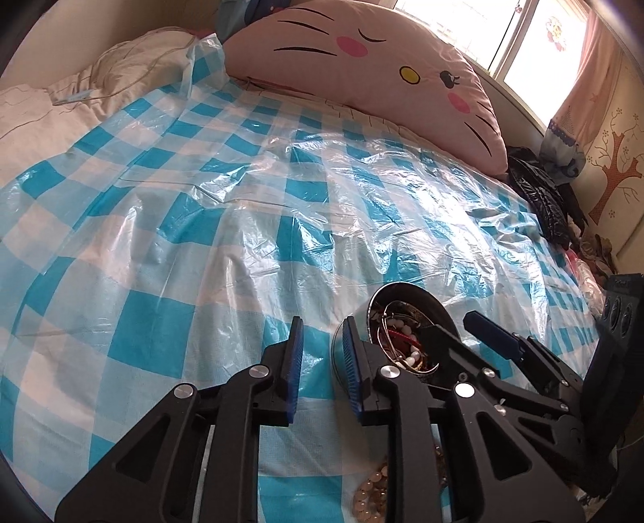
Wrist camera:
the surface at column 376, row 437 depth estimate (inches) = 5.7
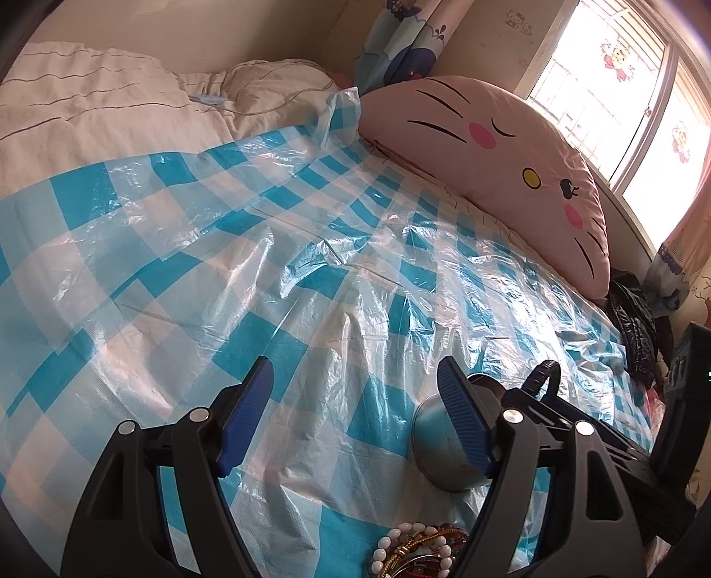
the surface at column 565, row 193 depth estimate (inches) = 25.2
